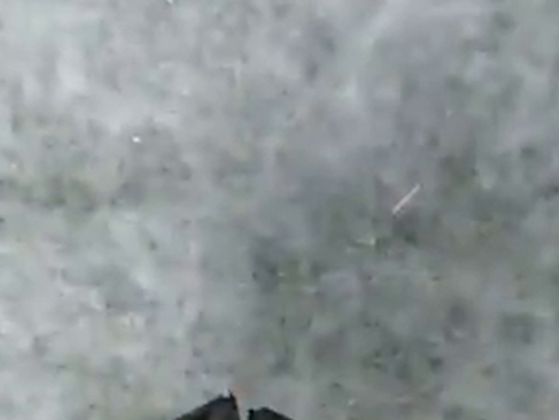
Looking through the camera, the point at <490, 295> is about 5.1in away.
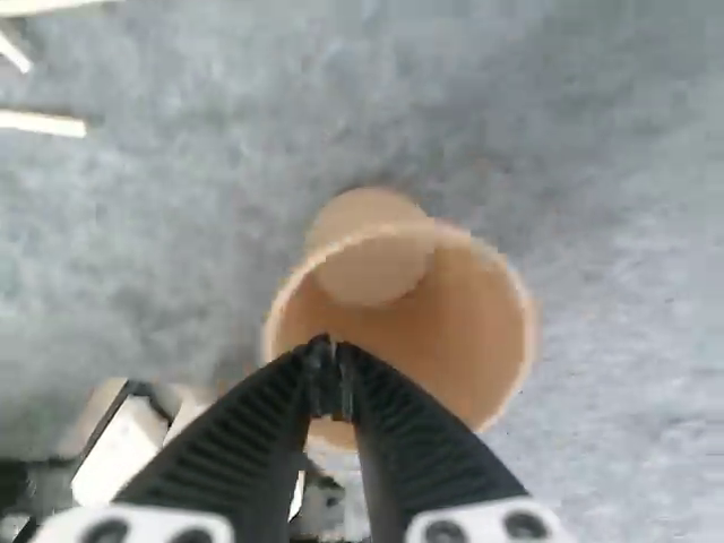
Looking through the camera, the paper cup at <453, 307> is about 7.7in away.
